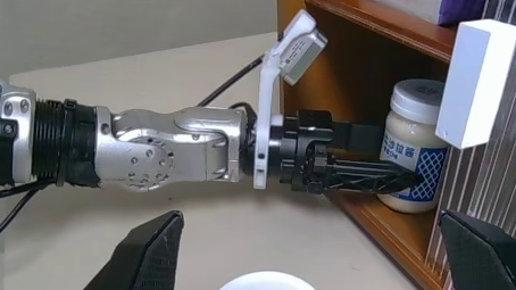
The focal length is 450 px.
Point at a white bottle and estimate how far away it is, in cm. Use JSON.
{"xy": [412, 145], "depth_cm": 31.1}
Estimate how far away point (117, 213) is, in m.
0.39
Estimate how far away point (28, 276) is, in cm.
33.4
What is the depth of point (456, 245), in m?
0.10
